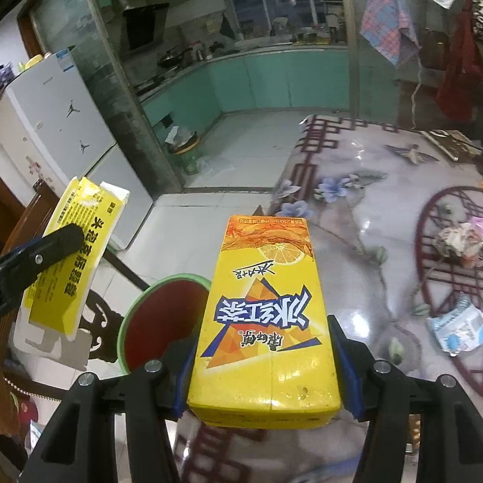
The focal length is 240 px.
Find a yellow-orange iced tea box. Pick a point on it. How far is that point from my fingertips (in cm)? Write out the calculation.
Where the fingertips would meet: pixel (269, 327), depth ≈ 12.9 cm
Yellow-orange iced tea box: pixel (265, 369), depth ≈ 8.2 cm
Ahead = object depth - fingertip depth = 8.2 - 12.9 = -4.7 cm
Right of the fingertips ≈ -0.2 cm
Down from the fingertips ≈ 0.3 cm
Distance = √(ahead² + right² + down²) = √((-4.7)² + (-0.2)² + 0.3²) = 4.7 cm
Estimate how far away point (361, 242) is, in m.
0.33
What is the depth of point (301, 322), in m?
0.10
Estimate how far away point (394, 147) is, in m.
0.44
